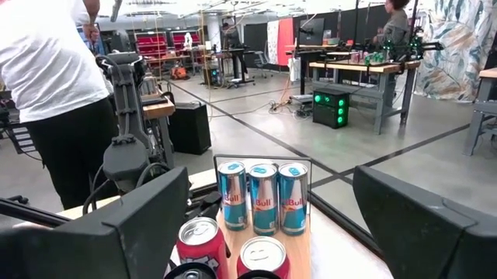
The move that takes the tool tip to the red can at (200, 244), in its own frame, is 0.076 meters to the left, 0.201 meters down and 0.173 meters forward.
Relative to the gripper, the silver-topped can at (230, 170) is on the left.
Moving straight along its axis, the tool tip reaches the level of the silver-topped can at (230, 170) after 0.325 meters.
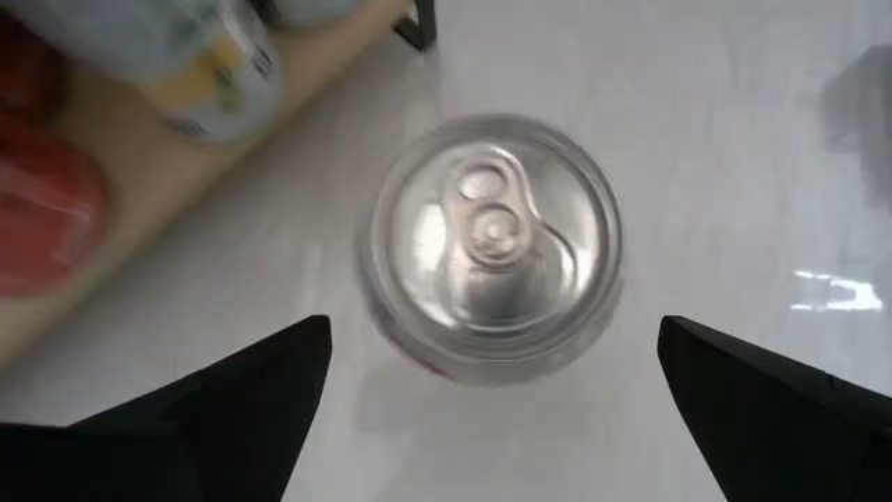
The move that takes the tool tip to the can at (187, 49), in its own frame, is 0.089 meters to the left, 0.068 meters up and 0.050 meters forward.
